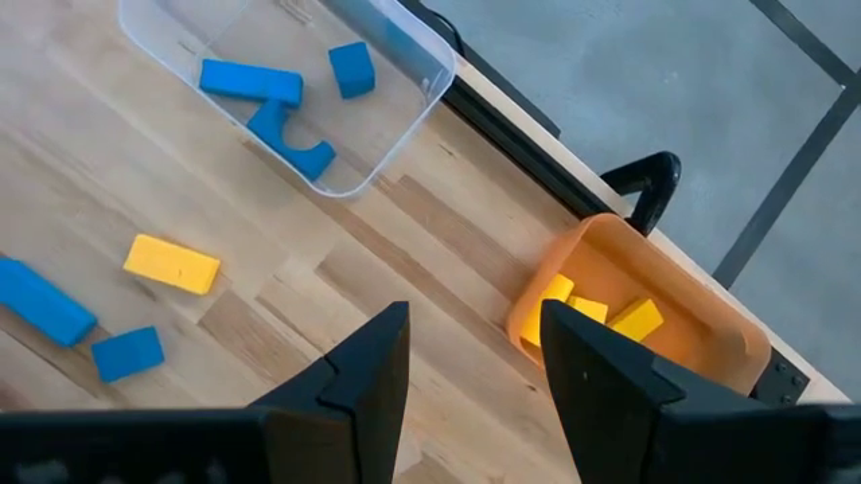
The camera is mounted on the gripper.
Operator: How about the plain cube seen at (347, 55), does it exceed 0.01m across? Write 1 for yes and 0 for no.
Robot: 1
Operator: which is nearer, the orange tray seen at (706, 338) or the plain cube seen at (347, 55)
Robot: plain cube
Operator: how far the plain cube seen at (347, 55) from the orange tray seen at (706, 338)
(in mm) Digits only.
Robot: 404
